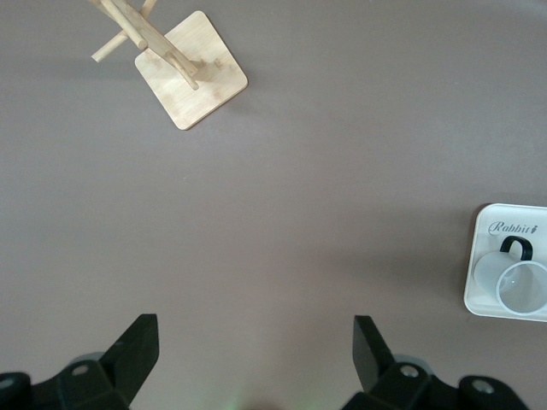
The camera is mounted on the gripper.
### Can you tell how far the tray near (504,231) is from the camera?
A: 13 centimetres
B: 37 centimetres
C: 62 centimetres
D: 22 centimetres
C

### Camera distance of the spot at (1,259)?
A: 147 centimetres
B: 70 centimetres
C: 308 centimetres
B

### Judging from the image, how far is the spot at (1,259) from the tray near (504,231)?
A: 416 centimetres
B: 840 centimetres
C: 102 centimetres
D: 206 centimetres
C

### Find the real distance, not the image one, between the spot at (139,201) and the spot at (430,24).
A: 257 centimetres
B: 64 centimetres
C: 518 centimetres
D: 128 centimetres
B

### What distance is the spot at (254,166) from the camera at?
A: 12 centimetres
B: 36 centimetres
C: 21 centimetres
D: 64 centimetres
D

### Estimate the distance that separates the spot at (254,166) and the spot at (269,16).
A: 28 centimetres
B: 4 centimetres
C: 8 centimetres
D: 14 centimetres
A

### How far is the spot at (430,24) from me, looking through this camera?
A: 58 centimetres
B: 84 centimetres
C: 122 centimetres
A

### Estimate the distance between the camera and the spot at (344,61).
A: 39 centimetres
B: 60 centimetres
B

